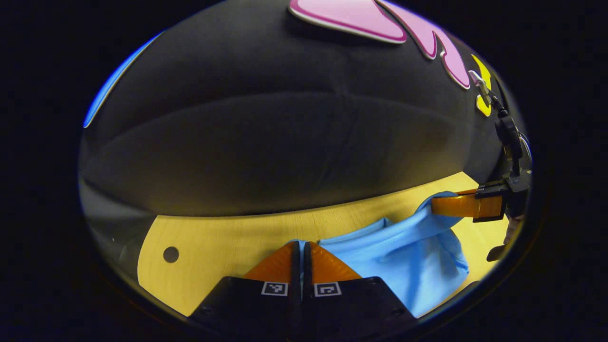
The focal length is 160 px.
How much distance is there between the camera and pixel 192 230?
0.241m

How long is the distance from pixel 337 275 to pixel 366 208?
0.793 ft

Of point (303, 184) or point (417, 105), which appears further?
point (303, 184)

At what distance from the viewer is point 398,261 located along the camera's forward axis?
0.160 metres

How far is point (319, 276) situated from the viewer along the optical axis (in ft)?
0.243

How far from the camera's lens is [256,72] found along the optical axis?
81 mm

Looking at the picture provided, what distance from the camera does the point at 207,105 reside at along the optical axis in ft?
0.294

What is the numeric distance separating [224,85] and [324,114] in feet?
0.281

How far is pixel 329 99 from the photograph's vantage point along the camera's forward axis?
10.9 centimetres

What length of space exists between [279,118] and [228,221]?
0.850 feet

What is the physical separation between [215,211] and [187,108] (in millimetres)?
216

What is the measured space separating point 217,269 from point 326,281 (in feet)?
0.782

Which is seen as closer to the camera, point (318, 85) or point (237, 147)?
point (318, 85)

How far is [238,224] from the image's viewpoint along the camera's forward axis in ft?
0.866

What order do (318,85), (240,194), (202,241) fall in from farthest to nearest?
(202,241)
(240,194)
(318,85)

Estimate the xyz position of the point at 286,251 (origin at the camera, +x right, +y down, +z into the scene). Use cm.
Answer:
(-1.6, 6.8, 10.4)

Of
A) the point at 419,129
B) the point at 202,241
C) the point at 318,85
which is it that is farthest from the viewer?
the point at 202,241

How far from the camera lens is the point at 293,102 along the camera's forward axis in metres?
0.106

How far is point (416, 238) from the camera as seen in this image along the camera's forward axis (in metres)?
0.159

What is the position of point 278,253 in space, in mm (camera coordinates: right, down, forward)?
(-22, 68, 101)

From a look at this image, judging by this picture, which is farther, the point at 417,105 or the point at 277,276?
the point at 417,105

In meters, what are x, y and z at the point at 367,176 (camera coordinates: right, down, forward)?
(0.087, 0.003, 0.209)
